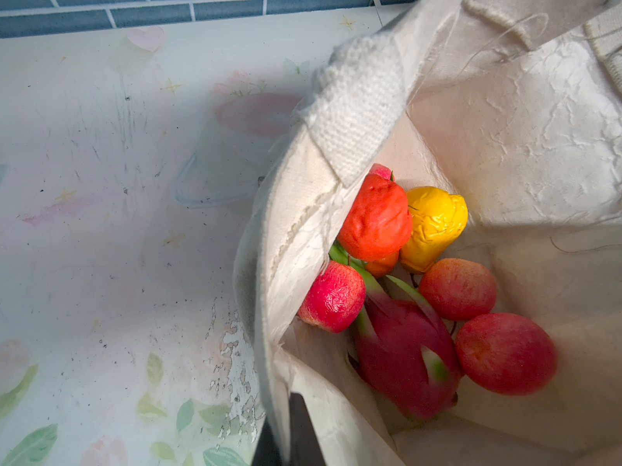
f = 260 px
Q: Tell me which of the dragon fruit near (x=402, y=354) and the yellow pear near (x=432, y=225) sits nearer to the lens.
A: the dragon fruit
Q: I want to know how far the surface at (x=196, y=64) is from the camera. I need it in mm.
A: 405 mm
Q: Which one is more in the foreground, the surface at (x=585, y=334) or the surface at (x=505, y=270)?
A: the surface at (x=585, y=334)
